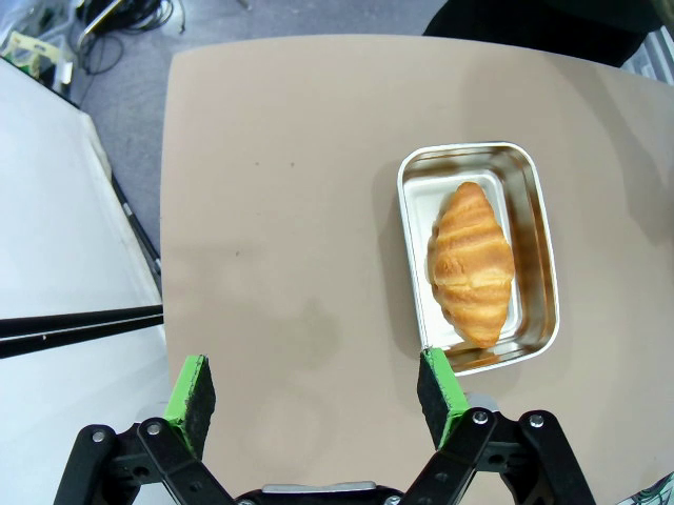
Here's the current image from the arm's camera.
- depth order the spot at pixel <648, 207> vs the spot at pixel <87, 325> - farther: the spot at pixel <87, 325>
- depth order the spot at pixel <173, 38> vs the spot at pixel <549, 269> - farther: the spot at pixel <173, 38>
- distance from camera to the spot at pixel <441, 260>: 12.2 inches
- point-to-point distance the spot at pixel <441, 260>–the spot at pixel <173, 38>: 58.2 inches
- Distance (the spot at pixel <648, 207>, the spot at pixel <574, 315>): 7.0 inches
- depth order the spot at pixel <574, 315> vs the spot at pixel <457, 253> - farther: the spot at pixel <574, 315>
